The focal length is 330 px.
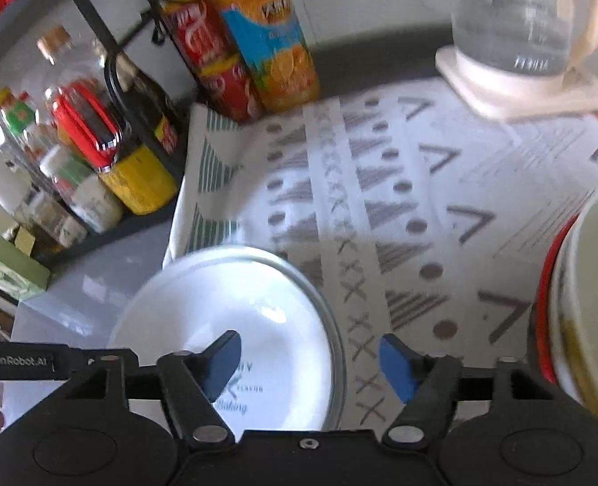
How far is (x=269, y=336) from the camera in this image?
0.238 meters

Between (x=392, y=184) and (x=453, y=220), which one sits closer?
(x=453, y=220)

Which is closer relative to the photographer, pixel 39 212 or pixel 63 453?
pixel 63 453

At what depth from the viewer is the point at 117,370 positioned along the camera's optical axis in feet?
0.247

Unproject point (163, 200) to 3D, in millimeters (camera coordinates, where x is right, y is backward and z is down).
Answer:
(-148, -342, -48)

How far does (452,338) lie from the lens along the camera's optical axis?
0.207 m

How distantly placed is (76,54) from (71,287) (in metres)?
0.299

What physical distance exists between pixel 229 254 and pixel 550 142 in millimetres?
334

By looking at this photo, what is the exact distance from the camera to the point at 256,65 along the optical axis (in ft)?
1.141

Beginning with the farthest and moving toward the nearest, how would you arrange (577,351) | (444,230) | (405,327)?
1. (444,230)
2. (405,327)
3. (577,351)

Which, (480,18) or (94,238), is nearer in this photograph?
(480,18)

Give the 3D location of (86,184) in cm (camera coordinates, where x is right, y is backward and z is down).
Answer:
(-26.7, -35.2, -7.6)

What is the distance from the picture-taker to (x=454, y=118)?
0.315 m

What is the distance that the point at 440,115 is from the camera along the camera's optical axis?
0.323m

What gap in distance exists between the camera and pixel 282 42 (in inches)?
12.77

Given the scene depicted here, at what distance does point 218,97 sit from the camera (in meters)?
0.390

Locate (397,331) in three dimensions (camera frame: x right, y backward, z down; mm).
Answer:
(69, -222, 62)

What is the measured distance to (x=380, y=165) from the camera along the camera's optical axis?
0.311 meters

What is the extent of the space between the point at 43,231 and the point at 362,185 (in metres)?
0.438

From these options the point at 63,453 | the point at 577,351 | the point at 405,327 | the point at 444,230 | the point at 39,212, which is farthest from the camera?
the point at 39,212

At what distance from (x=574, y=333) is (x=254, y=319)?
0.689ft

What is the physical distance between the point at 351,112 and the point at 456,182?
0.157 m

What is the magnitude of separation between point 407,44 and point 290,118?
7.93 inches
